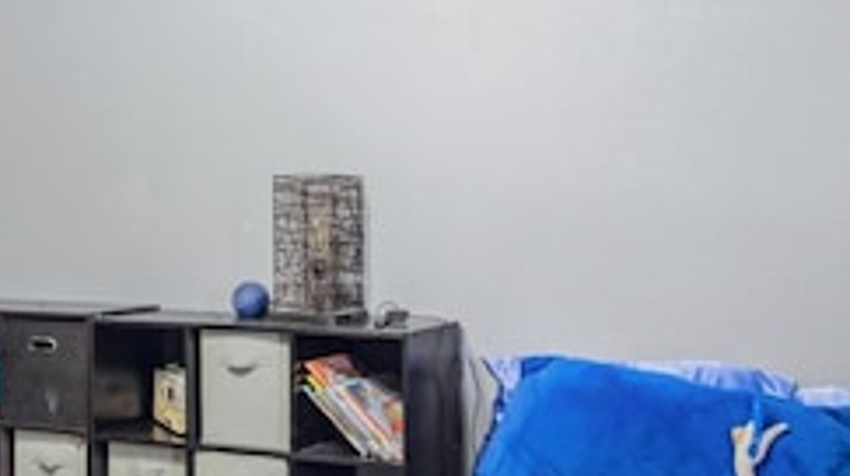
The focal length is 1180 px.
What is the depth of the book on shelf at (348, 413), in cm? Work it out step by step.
Edges: (309, 359), (402, 460)
Real size ≈ 32.5 cm
Size in the image = sqrt((402 - 309)^2 + (460 - 359)^2) = 137 px
Distance = focal length * real size / size in the image = 1180 * 32.5 / 137 = 279.9 cm
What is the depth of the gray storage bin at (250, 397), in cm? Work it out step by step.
Edges: (244, 330), (244, 450)
Real size ≈ 29.2 cm
Size in the image = 450 - 330 = 120 px
Distance = focal length * real size / size in the image = 1180 * 29.2 / 120 = 287.1 cm
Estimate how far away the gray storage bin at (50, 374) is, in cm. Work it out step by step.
Edges: (44, 317), (44, 429)
Real size ≈ 29.4 cm
Size in the image = 429 - 317 = 112 px
Distance = focal length * real size / size in the image = 1180 * 29.4 / 112 = 309.8 cm
